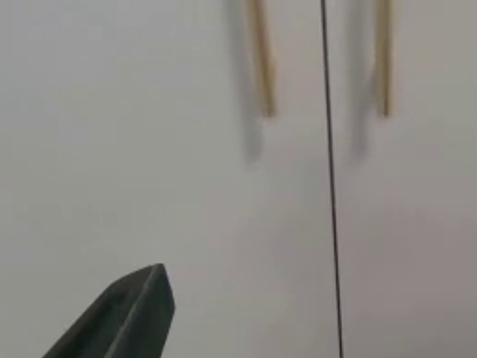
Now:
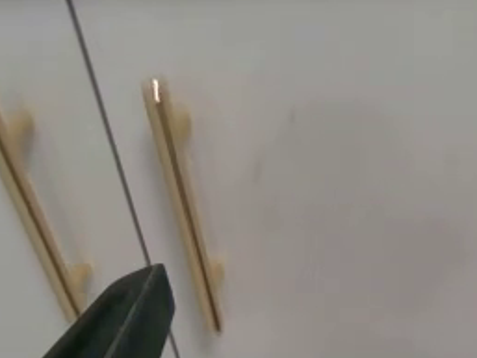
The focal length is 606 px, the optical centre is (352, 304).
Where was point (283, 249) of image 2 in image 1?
[442, 51]
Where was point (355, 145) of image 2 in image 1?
out of view
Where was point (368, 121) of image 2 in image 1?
out of view
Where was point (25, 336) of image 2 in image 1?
[208, 144]
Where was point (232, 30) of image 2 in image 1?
out of view
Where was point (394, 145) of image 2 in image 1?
out of view
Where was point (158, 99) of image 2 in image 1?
out of view
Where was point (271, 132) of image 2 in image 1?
out of view
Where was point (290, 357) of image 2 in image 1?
[427, 167]
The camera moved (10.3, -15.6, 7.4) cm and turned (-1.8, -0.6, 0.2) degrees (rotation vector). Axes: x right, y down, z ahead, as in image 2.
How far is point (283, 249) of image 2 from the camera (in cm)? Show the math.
Match in image 1: (442, 51)
Lens distortion: small
With the camera's turn undone = (442, 51) rotated by (1.8, 0.6, -0.2) degrees = (449, 28)
Shift in y = 28 - 249 = -221 px
Pixels from centre = 28 - 304 = -276 px
Depth = (focal length * move down - pixels from centre * move ahead) / shift = (606 * (-15.6) - (-276) * 7.4) / (-221) = (-9453.6 - (-2042.4)) / (-221) = -7411.2 / (-221) = 33.5 cm
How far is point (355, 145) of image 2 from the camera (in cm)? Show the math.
Match in image 1: out of view, so can't triangulate
Depth ~ 28.7 cm
